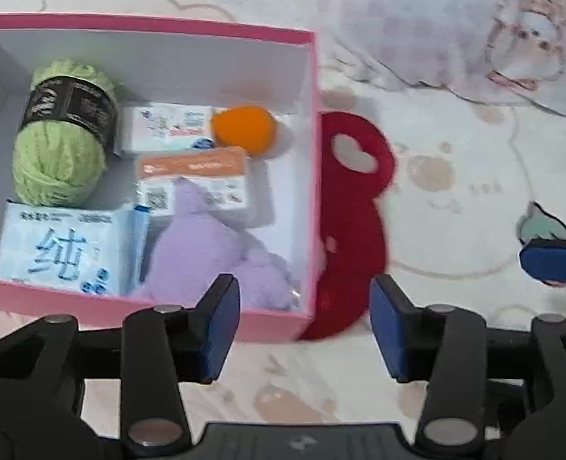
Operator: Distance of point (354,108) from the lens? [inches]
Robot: 17.7
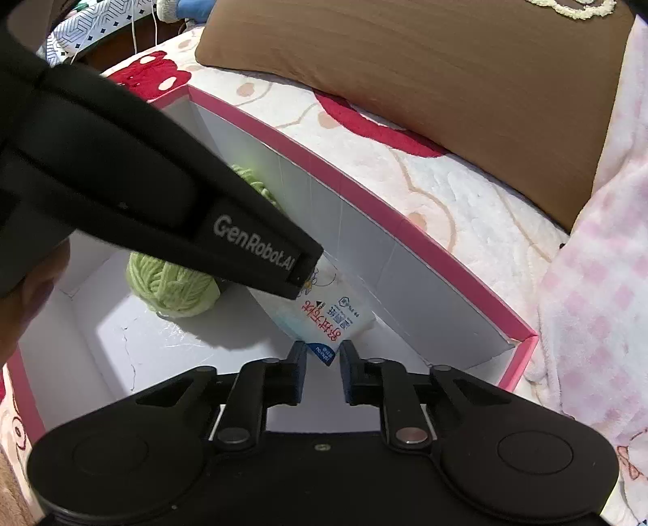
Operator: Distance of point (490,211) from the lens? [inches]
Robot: 9.5
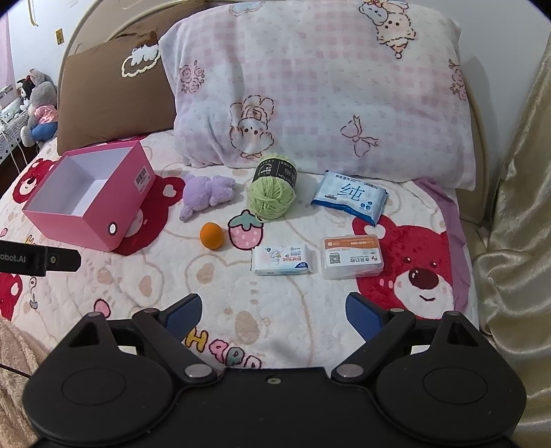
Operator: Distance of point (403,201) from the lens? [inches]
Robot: 17.3
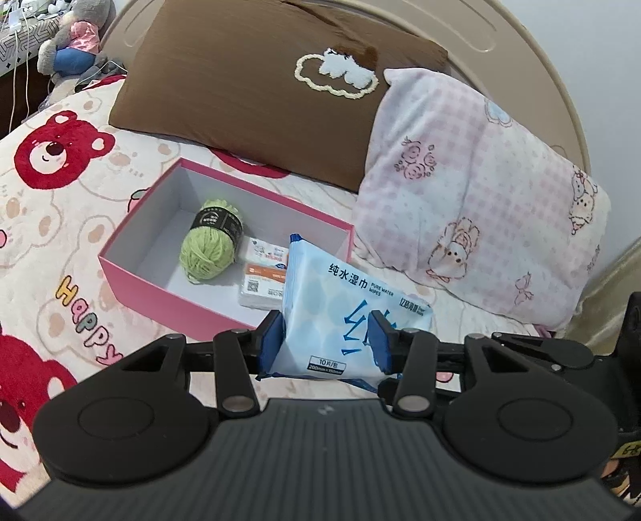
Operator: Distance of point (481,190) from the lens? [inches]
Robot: 19.7
